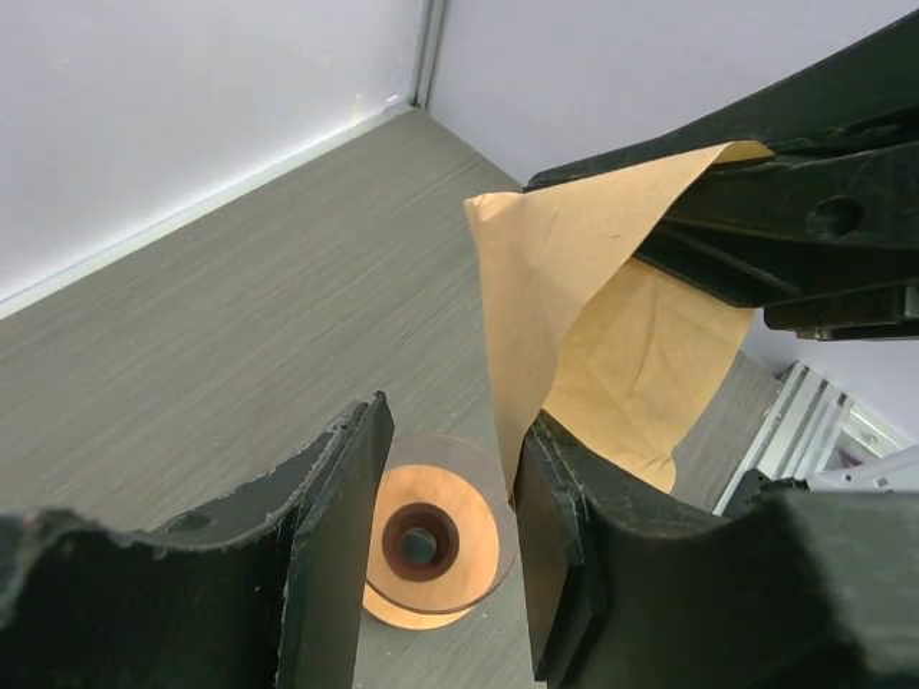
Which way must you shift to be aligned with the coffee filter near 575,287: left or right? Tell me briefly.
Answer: right
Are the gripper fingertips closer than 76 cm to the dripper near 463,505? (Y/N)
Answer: Y.
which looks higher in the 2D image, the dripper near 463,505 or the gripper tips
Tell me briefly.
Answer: In the 2D image, the gripper tips appear higher than the dripper near 463,505.
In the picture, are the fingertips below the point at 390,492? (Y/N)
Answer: N.
